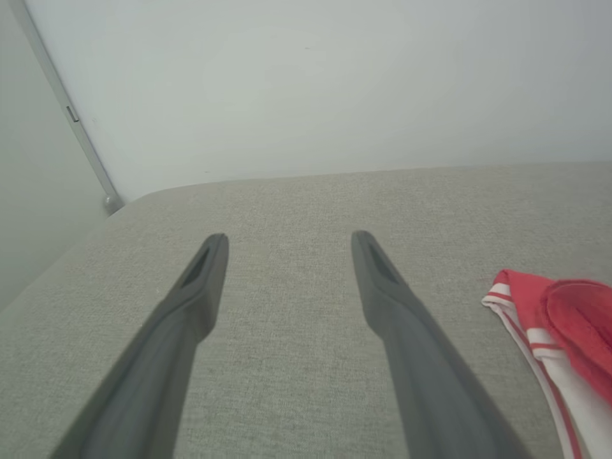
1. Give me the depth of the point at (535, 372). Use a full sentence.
The depth of the point at (535, 372) is 18 centimeters.
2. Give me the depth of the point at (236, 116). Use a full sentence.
The depth of the point at (236, 116) is 65 centimeters.
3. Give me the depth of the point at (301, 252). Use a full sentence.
The depth of the point at (301, 252) is 30 centimeters.
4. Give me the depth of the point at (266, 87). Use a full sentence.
The depth of the point at (266, 87) is 60 centimeters.
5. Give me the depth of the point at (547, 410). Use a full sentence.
The depth of the point at (547, 410) is 17 centimeters.
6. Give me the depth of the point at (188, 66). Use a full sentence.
The depth of the point at (188, 66) is 60 centimeters.
